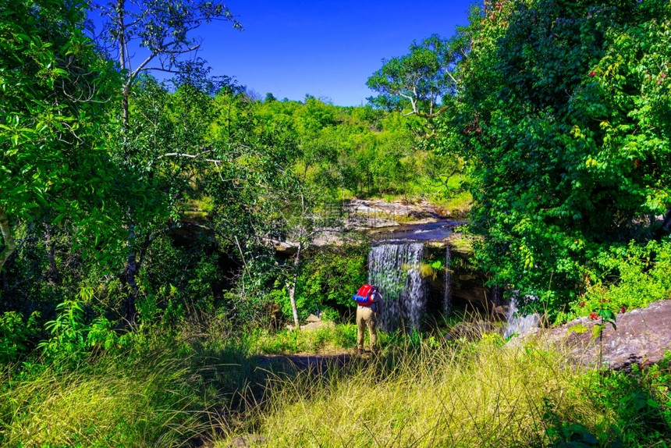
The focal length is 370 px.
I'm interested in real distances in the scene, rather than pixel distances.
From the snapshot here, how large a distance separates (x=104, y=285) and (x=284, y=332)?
409 cm

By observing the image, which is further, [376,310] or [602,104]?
[376,310]

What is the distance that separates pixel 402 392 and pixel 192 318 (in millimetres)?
5042

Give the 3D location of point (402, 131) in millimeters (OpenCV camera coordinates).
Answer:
(5826, -8074, 32625)

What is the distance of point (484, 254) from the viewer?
26.9 feet

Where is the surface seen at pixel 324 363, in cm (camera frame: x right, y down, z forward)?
(-19, 253, 680)

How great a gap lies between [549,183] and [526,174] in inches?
27.7

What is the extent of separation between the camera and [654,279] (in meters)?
5.66

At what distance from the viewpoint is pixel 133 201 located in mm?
3822

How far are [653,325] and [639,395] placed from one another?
1.96m

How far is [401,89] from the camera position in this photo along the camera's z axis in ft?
62.8

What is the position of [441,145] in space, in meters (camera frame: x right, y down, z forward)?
(2.75, -2.04, 9.73)

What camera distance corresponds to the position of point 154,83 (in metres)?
7.47

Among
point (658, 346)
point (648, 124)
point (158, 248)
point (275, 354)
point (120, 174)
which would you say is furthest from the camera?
point (158, 248)

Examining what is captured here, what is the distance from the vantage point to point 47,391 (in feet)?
10.6

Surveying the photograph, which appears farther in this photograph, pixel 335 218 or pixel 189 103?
pixel 335 218

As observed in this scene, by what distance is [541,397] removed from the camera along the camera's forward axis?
2.93 m

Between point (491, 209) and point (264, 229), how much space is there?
15.2 feet

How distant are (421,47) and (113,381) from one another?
61.9 feet

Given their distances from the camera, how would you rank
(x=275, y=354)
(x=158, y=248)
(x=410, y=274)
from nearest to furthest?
1. (x=275, y=354)
2. (x=158, y=248)
3. (x=410, y=274)

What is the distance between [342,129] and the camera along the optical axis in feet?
137

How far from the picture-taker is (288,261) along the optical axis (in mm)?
13398
